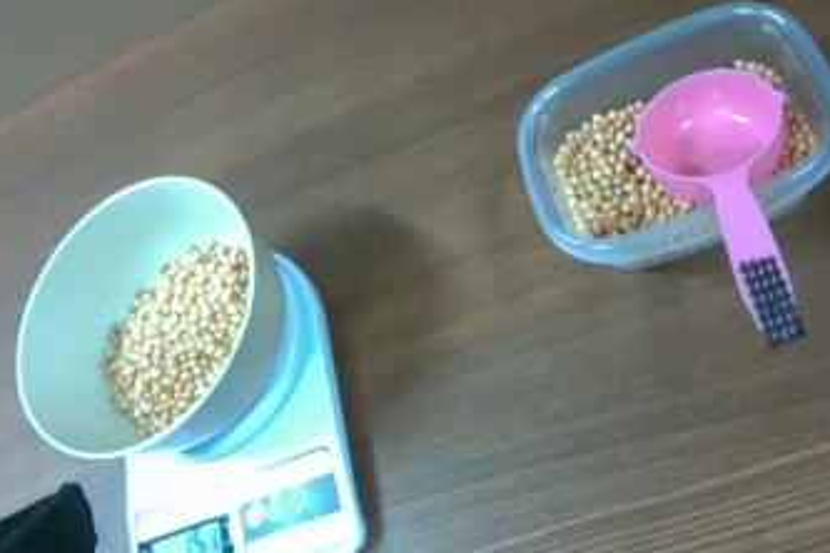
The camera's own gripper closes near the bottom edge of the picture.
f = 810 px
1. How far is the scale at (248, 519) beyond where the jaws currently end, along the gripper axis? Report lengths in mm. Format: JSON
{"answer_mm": 291}
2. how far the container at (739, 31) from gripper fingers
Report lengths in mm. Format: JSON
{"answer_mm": 395}
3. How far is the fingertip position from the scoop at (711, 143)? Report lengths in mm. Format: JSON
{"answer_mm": 353}
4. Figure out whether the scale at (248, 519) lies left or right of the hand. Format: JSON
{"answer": "left"}
